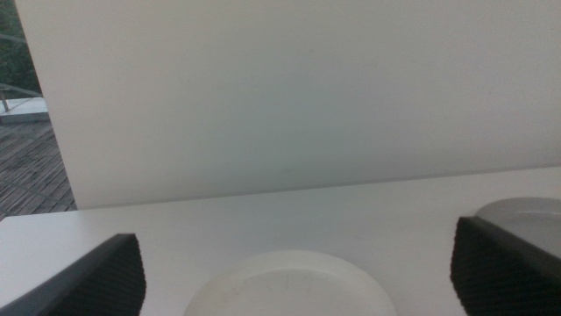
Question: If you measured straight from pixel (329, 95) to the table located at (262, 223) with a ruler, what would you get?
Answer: 22.3 centimeters

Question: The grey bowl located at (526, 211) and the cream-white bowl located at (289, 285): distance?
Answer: 33.0 centimeters

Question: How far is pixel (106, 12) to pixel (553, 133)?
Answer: 71.6 centimeters

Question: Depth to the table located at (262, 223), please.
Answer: 52.9 centimeters

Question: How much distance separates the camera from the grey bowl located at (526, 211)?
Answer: 51.2 centimeters

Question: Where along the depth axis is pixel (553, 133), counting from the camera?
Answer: 66.1 centimeters

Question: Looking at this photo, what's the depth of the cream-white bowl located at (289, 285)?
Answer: 40.5 centimeters

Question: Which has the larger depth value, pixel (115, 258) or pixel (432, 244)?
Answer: pixel (432, 244)

